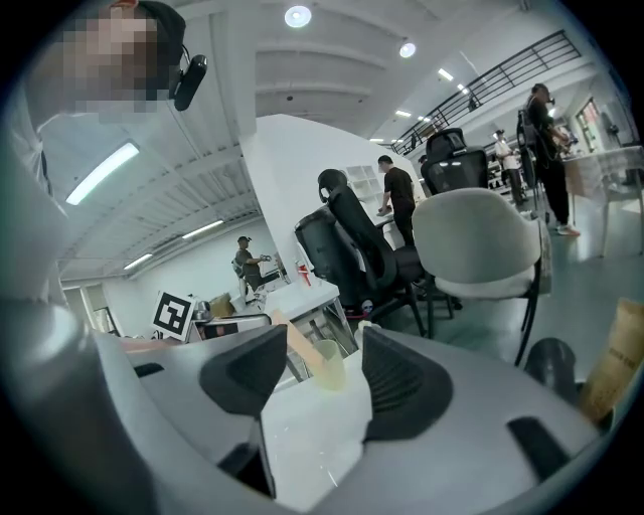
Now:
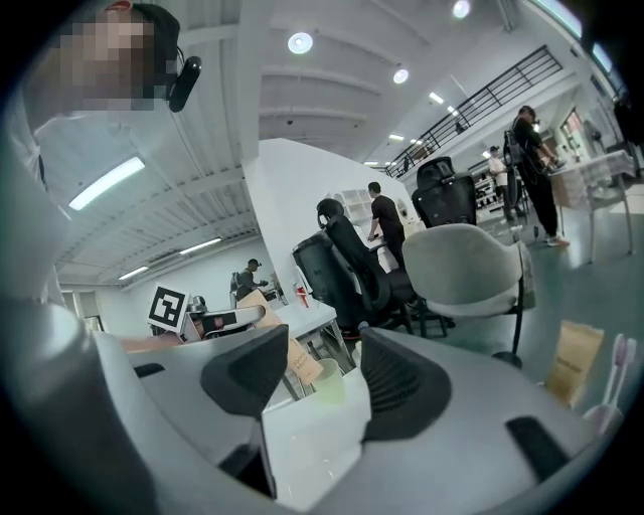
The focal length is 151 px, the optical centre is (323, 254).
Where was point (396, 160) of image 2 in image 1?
[403, 137]
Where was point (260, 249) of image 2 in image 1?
[262, 230]
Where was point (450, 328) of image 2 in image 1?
[457, 310]
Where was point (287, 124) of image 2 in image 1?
[286, 100]
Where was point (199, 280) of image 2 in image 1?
[204, 263]
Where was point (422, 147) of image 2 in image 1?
[430, 124]
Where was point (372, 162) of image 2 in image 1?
[378, 139]
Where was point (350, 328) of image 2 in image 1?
[354, 307]
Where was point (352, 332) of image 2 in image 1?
[356, 311]
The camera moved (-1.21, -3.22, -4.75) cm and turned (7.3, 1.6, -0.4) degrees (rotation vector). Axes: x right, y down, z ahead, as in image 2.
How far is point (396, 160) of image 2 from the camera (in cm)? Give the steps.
Match in image 1: (403, 137)
Lens distortion: too large to triangulate
Depth by eye ≈ 515.8 cm
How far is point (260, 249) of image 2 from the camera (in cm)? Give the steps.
Match in image 1: (262, 230)
Lens distortion: small
Without the rotation = (262, 230) rotated by (-7.3, -1.6, 0.4) degrees = (258, 249)
Disparity in x = 258 - 260 = -2 px, too small to triangulate
Depth by eye ≈ 443.0 cm
